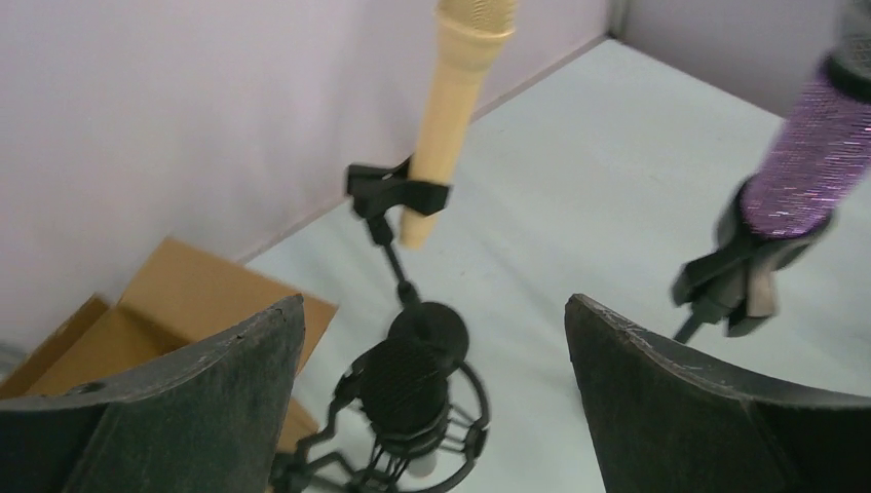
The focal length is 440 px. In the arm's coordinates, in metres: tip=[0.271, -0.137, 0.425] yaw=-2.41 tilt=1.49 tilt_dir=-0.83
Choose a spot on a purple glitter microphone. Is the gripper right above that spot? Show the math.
Purple glitter microphone: at (811, 169)
Where the gripper would land: (477, 419)
Error right in the image ≈ 0.178 m
Error up in the image ≈ 0.082 m
Image right, in the arm's axes = (cos(yaw), sin(yaw)) = (cos(-2.41), sin(-2.41)) = (-0.744, -0.668)
Image up, in the arm's axes = (-sin(yaw), cos(yaw)) = (0.668, -0.744)
Move = error right * image right + error up * image up = 0.178 * (-0.744, -0.668) + 0.082 * (0.668, -0.744) = (-0.078, -0.180) m
Target = tip + move = (0.271, -0.137) + (-0.078, -0.180) = (0.193, -0.317) m
Distance to move = sqrt((-0.078)^2 + (-0.180)^2) = 0.196 m
Lined up (within 0.02 m)? 0.196 >= 0.02, so no
